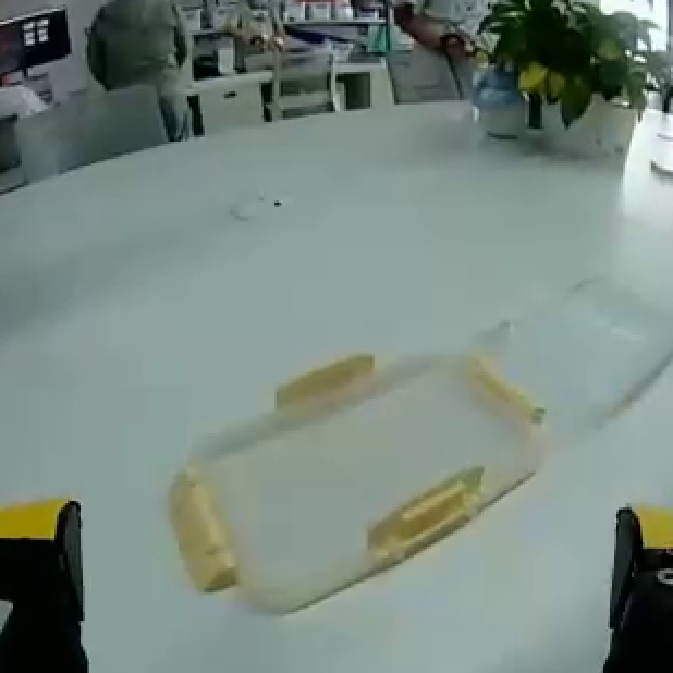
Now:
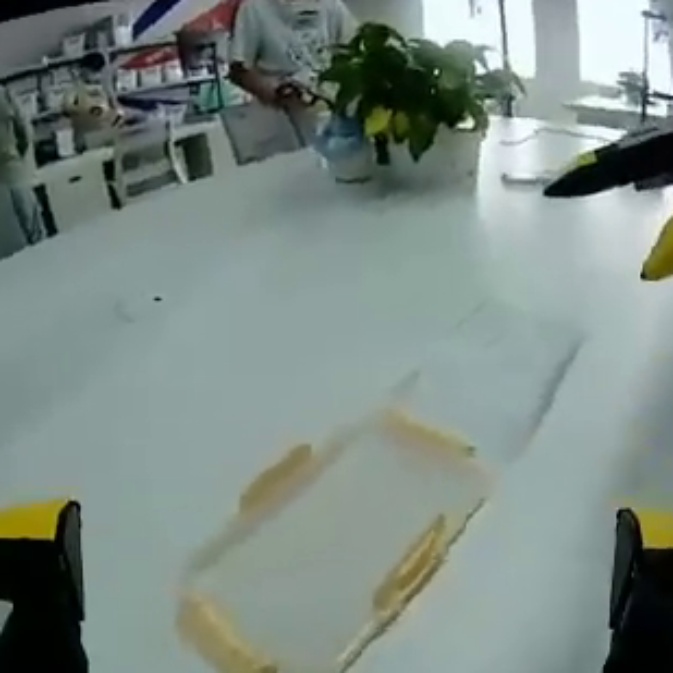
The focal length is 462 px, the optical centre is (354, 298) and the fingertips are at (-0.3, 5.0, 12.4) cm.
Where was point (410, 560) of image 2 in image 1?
[422, 506]
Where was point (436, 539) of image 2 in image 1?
[464, 493]
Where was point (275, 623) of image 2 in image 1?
[264, 530]
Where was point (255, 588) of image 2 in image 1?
[259, 488]
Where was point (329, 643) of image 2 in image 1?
[307, 568]
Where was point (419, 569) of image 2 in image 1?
[434, 519]
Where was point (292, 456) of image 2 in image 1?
[348, 364]
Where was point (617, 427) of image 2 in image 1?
out of view
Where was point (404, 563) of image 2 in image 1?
[413, 506]
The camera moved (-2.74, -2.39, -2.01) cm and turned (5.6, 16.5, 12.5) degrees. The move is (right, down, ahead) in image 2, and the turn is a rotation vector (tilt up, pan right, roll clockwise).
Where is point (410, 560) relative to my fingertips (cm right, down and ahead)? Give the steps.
Same point in image 1: (422, 506)
Lens distortion: significant, but it mostly cancels in the depth
With the camera's turn undone = (422, 506) rotated by (-5.6, -16.5, -12.5) degrees = (339, 553)
Shift in x = 339 - 410 = -71 px
Pixels from centre = 339 - 354 = -15 px
Depth = (focal length * move right - pixels from centre * move ahead) / shift = (462 * (-2.74) - (-15) * (-2.01)) / (-71) = (-1265.88 - 30.15) / (-71) = -1296.03 / (-71) = 18.3 cm
Right of the camera: about 2.5 cm
Down from the camera: about 11.9 cm
Offset = (right, down, depth) - fingertips = (2.5, 11.9, 18.3) - (-0.3, 5.0, 12.4) = (2.8, 6.9, 5.9) cm
Is that point where the fingertips would close? no
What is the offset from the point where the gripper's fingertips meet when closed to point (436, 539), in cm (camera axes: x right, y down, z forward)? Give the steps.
Same point in image 1: (464, 493)
Lens distortion: significant, but it mostly cancels in the depth
With the camera's turn undone = (464, 493) rotated by (-5.6, -16.5, -12.5) degrees = (376, 525)
Shift in x = 376 - 436 = -60 px
Pixels from centre = 376 - 354 = 22 px
Depth = (focal length * move right - pixels from centre * move ahead) / shift = (462 * (-2.74) - 22 * (-2.01)) / (-60) = (-1265.88 - (-44.22)) / (-60) = -1221.66 / (-60) = 20.4 cm
Right of the camera: about 4.1 cm
Down from the camera: about 11.9 cm
Offset = (right, down, depth) - fingertips = (4.1, 11.9, 20.4) - (-0.3, 5.0, 12.4) = (4.4, 6.9, 8.0) cm
Is that point where the fingertips would close? no
